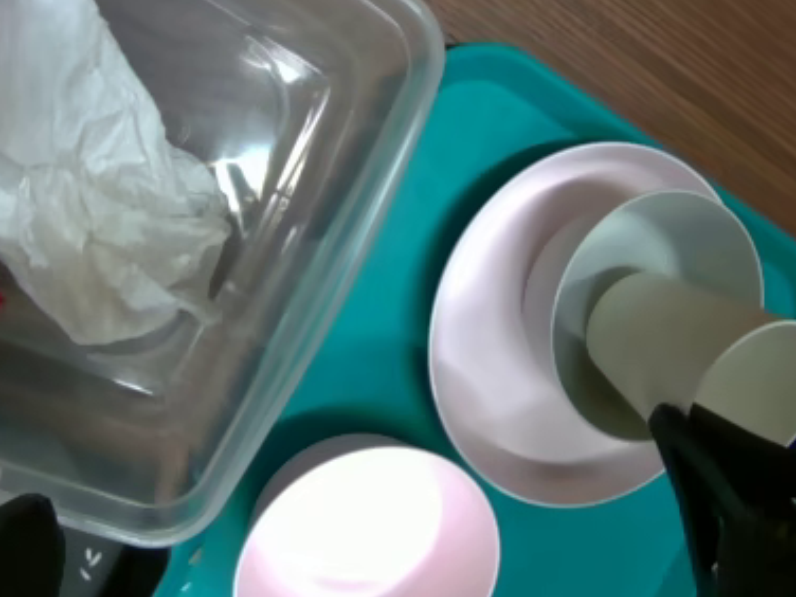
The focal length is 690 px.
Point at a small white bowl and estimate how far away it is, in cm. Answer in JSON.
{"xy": [371, 553], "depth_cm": 34.0}
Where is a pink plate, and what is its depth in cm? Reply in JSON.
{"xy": [521, 435], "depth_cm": 35.7}
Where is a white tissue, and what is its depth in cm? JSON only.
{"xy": [45, 164], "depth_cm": 24.0}
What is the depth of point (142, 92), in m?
0.251
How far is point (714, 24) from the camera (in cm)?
35.9
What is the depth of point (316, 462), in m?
0.285
